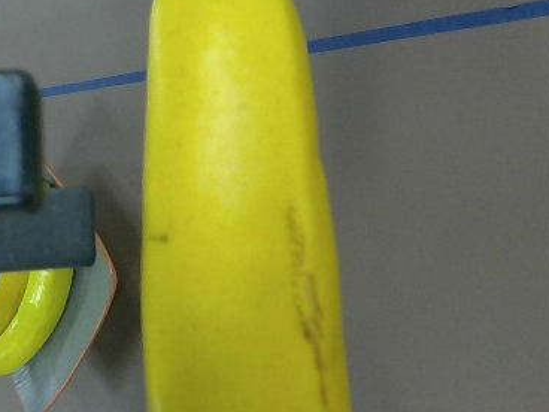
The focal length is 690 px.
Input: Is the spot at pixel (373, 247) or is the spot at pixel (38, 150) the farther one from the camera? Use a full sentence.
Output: Of the two, the spot at pixel (373, 247) and the spot at pixel (38, 150), the farther is the spot at pixel (373, 247).
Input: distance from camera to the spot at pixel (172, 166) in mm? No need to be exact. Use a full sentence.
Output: In this image, the depth of the spot at pixel (172, 166) is roughly 129 mm.
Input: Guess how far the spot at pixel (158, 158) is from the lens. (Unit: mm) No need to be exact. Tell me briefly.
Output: The depth of the spot at pixel (158, 158) is 132 mm.
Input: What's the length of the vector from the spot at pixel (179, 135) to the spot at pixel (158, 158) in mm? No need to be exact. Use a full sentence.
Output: The distance from the spot at pixel (179, 135) to the spot at pixel (158, 158) is 7 mm.
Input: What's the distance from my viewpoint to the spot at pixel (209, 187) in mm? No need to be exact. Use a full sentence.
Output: The z-distance from the camera to the spot at pixel (209, 187) is 126 mm.
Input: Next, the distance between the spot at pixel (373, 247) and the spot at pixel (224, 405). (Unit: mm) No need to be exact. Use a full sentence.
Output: The distance from the spot at pixel (373, 247) to the spot at pixel (224, 405) is 393 mm.
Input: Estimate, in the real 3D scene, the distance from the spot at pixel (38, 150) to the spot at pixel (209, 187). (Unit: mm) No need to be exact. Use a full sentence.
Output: distance from the spot at pixel (38, 150) to the spot at pixel (209, 187) is roughly 34 mm
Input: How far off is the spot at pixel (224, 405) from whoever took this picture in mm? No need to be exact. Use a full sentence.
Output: The spot at pixel (224, 405) lies at roughly 123 mm from the camera.
